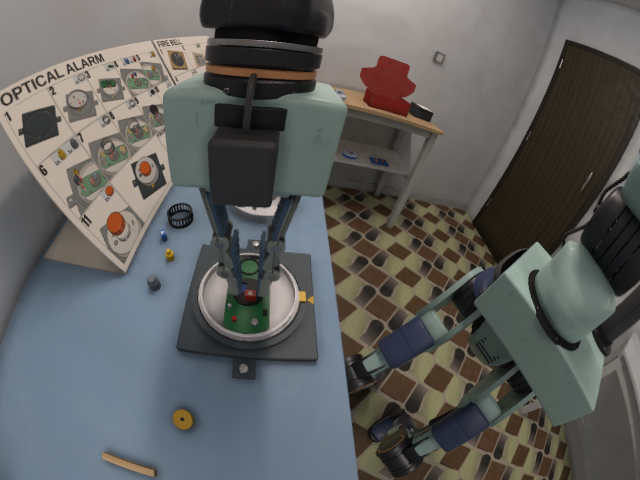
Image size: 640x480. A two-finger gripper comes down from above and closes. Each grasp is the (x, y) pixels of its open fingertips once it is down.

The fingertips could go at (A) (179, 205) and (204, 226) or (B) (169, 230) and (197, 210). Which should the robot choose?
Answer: B

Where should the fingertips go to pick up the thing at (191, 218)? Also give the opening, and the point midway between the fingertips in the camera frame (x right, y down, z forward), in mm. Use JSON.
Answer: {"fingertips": [[169, 231], [198, 211]], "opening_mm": 60, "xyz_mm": [-210, -30, 342]}

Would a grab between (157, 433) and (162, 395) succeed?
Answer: No

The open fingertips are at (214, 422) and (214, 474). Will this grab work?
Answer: No

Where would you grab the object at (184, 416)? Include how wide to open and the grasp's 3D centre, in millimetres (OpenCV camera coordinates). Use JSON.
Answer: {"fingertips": [[184, 439], [187, 401]], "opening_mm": 41, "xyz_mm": [-128, 172, 167]}

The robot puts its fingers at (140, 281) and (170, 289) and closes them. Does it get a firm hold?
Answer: Yes

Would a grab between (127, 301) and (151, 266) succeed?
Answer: No

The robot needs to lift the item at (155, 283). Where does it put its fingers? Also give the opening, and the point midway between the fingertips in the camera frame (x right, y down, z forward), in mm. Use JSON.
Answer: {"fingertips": [[143, 292], [166, 278]], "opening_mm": 37, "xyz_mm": [-205, 57, 257]}

